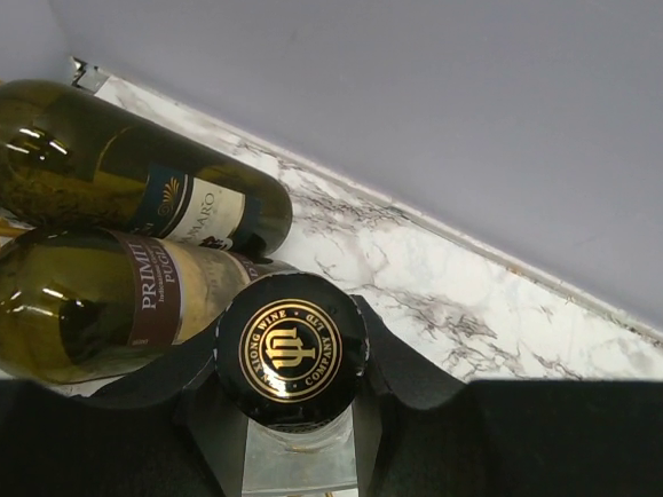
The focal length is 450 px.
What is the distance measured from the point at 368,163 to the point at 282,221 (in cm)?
12.1

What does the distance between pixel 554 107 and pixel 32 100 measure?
1.011 feet

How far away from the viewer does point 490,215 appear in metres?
0.428

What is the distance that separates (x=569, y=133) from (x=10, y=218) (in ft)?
1.136

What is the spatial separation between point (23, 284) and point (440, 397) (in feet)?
0.556

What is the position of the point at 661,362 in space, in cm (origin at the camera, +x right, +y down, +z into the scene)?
(33.7, 11.7, 46.0)

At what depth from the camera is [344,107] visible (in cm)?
37.6

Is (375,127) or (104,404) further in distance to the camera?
(375,127)

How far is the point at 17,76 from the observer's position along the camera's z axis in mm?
379

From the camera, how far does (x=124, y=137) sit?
0.229 m

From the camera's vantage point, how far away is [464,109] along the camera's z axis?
334 millimetres

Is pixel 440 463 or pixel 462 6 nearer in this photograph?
pixel 440 463

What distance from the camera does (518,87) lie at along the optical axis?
0.992 ft

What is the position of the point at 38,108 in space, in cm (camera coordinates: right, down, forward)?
(-13.4, -6.4, 20.1)

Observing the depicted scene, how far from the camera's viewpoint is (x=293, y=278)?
0.099 metres

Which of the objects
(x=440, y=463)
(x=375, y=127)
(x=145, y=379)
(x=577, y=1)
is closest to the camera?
(x=440, y=463)

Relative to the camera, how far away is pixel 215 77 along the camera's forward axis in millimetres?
397

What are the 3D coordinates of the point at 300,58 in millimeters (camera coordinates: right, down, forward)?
(-24, -147, 347)

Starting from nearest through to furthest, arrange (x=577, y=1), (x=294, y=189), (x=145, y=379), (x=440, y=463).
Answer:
(x=440, y=463) < (x=145, y=379) < (x=577, y=1) < (x=294, y=189)

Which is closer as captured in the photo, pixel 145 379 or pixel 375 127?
pixel 145 379

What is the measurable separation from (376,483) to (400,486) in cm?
1.8

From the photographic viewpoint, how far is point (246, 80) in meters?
0.388

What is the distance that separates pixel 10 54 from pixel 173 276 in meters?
0.298
